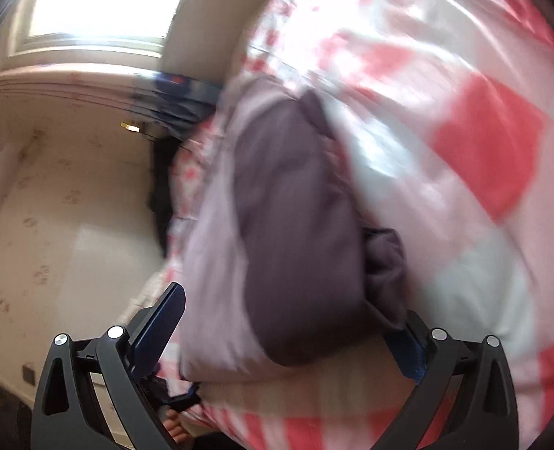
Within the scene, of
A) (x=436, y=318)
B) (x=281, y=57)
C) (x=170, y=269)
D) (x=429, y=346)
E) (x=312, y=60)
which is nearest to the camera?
(x=429, y=346)

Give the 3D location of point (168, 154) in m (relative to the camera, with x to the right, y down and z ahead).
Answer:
(-0.594, -0.387, 1.089)

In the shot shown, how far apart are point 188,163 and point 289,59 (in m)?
0.715

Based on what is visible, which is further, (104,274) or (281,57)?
(104,274)

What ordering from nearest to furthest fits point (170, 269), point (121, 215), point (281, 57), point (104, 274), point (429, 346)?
point (429, 346), point (281, 57), point (170, 269), point (104, 274), point (121, 215)

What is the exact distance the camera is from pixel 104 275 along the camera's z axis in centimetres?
88.3

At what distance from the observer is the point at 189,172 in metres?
0.905

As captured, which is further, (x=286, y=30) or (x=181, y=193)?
(x=181, y=193)

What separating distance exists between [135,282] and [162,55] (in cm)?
116.6

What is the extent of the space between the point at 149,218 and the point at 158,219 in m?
0.254

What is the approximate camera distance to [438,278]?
3.30 inches

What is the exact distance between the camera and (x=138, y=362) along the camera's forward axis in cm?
6.0

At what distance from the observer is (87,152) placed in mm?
1140

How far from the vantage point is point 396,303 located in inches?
3.11

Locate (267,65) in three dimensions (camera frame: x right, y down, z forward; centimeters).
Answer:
(-2.3, -41.7, 48.4)

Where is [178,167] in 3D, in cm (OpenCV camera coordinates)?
(-46.6, -27.1, 96.7)

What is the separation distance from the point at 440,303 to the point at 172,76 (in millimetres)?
1222

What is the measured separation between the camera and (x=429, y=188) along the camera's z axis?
95mm

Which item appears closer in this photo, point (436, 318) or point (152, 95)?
point (436, 318)

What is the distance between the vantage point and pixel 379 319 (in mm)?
76

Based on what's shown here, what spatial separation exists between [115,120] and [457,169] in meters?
1.586

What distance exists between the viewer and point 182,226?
914 millimetres

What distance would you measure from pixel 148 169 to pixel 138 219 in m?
0.438
